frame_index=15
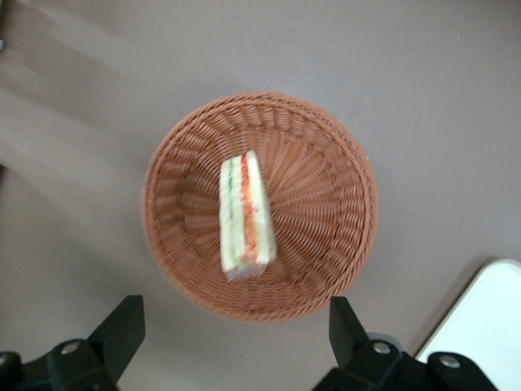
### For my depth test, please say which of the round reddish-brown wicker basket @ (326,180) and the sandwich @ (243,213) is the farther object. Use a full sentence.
As for the round reddish-brown wicker basket @ (326,180) and the sandwich @ (243,213), the farther away is the round reddish-brown wicker basket.

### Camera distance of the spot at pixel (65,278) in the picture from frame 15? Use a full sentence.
The image puts the spot at pixel (65,278) in the picture from frame 15 at a depth of 47.9 cm.

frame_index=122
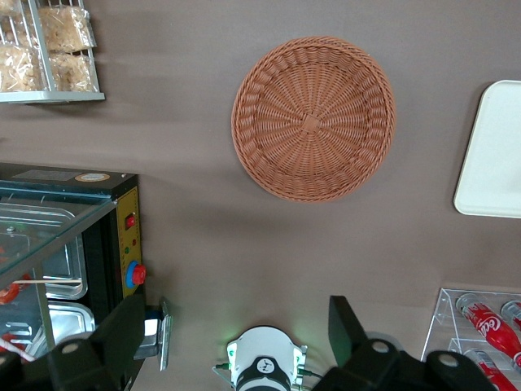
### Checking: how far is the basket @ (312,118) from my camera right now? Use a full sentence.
The depth of the basket @ (312,118) is 60.6 cm.

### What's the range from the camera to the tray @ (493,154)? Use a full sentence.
The tray @ (493,154) sits 62.4 cm from the camera.

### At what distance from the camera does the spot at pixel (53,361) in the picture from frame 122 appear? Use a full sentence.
The spot at pixel (53,361) in the picture from frame 122 is at a depth of 9.8 cm.

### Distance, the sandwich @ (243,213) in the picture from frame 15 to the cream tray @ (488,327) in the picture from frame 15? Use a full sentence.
The real-world distance between the sandwich @ (243,213) in the picture from frame 15 and the cream tray @ (488,327) in the picture from frame 15 is approximately 40.4 cm.

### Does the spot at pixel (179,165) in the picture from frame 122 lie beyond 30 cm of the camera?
yes

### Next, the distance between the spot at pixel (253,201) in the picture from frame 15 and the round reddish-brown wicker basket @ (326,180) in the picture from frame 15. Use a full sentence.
The straight-line distance between the spot at pixel (253,201) in the picture from frame 15 and the round reddish-brown wicker basket @ (326,180) in the picture from frame 15 is 11.5 cm.

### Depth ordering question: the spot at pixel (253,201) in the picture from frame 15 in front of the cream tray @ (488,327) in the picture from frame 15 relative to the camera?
yes

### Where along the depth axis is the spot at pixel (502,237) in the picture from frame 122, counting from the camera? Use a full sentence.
Seen from the camera, the spot at pixel (502,237) in the picture from frame 122 lies at a depth of 68.3 cm.

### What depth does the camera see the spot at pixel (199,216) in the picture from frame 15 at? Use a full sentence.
The spot at pixel (199,216) in the picture from frame 15 appears at a camera distance of 43.7 cm.

